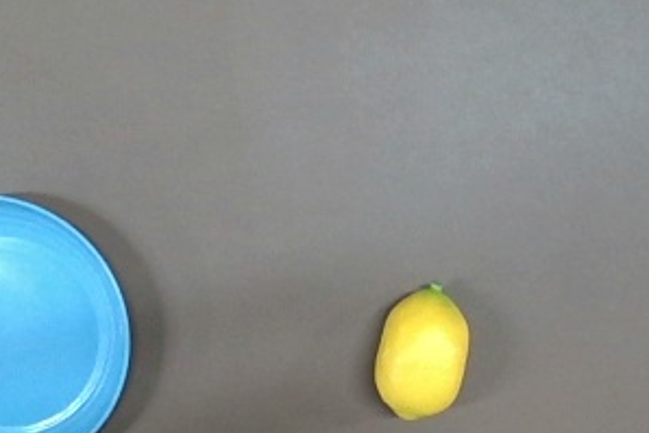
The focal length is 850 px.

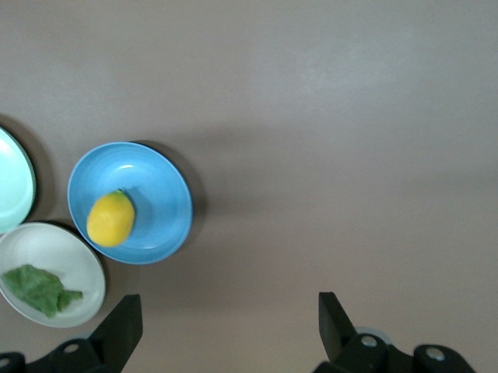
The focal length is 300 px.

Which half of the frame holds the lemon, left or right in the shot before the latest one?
right
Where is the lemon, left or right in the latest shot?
left
